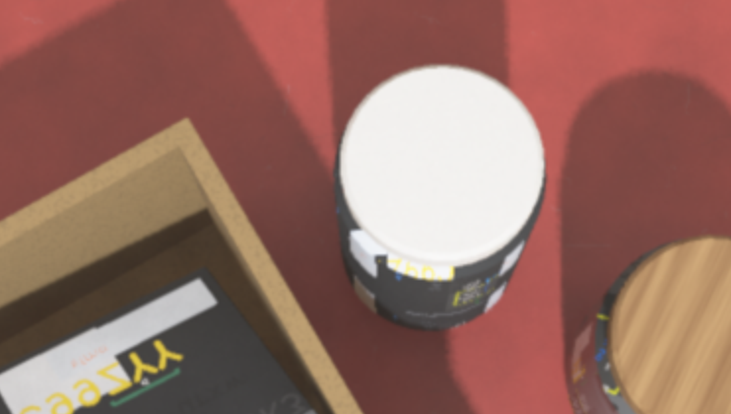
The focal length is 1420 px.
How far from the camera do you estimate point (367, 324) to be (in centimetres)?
63.6

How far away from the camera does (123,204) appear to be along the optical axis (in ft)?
1.82

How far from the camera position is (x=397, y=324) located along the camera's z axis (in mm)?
628

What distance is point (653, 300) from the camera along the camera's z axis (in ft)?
1.72

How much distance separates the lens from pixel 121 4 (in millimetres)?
676

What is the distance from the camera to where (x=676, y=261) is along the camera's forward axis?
20.80 inches

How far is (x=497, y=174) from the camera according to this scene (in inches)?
20.06
